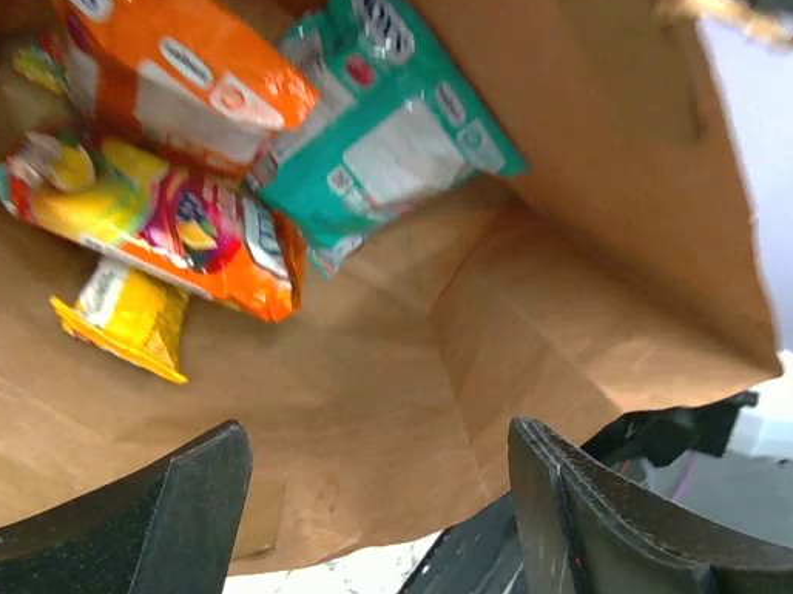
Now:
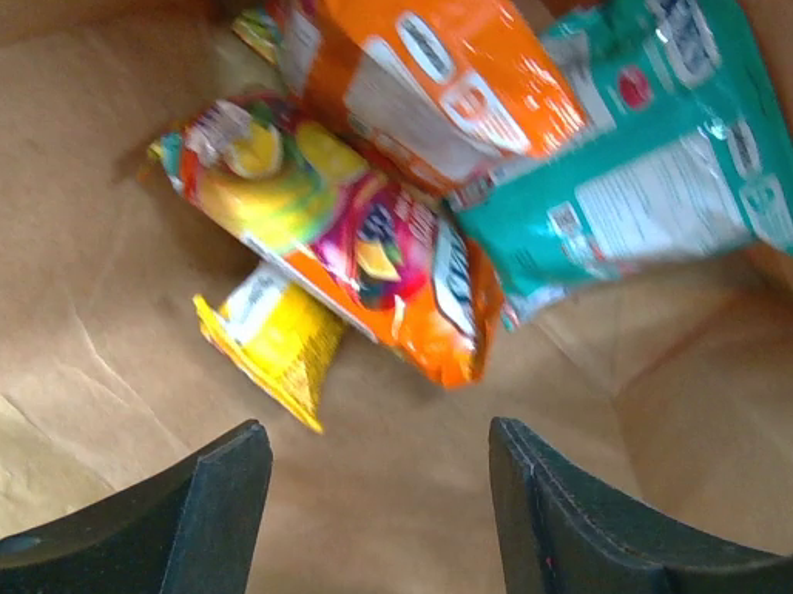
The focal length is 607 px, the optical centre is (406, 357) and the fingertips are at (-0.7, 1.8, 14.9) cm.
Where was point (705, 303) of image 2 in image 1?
[477, 222]
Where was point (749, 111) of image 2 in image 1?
[448, 77]
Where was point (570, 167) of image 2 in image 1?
[332, 138]
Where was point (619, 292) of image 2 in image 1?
[406, 229]
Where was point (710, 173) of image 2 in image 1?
[433, 126]
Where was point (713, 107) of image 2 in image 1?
[421, 77]
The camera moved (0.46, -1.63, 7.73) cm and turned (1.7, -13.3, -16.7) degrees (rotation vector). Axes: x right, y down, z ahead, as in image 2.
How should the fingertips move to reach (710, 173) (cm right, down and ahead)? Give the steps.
Match in image 1: (433, 126)
Lens distortion: small
Without the rotation = (433, 126) rotated by (-1.7, 13.3, 16.7) degrees = (642, 174)
Disparity in x = 642 - 710 = -68 px
Pixels from centre = 642 - 406 = 236 px
Depth = (focal length × move right - pixels from centre × move ahead) / disparity = (607 × 0.46 - 236 × 7.73) / (-68) = (279.22 - 1824.28) / (-68) = -1545.06 / (-68) = 22.7 cm
Right of the camera = (x - centre x) × depth / focal length = (710 - 406) × 22.7 / 607 = 11.4 cm
Down from the camera = (y - centre y) × depth / focal length = (173 - 357) × 22.7 / 607 = -6.9 cm
Offset = (right, down, depth) - fingertips = (11.4, -6.9, 22.7) - (-0.7, 1.8, 14.9) = (12.1, -8.7, 7.8) cm
Between the fingers? no
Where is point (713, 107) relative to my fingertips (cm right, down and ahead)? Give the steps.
Match in image 1: (421, 77)
Lens distortion: small
Without the rotation = (421, 77) rotated by (-1.7, 13.3, 16.7) degrees = (644, 123)
Disparity in x = 644 - 713 = -69 px
Pixels from centre = 644 - 406 = 238 px
Depth = (focal length × move right - pixels from centre × move ahead) / disparity = (607 × 0.46 - 238 × 7.73) / (-69) = (279.22 - 1839.74) / (-69) = -1560.52 / (-69) = 22.6 cm
Right of the camera ≈ 11.6 cm
Down from the camera ≈ -9.4 cm
Offset = (right, down, depth) - fingertips = (11.6, -9.4, 22.6) - (-0.7, 1.8, 14.9) = (12.3, -11.2, 7.7) cm
Between the fingers? no
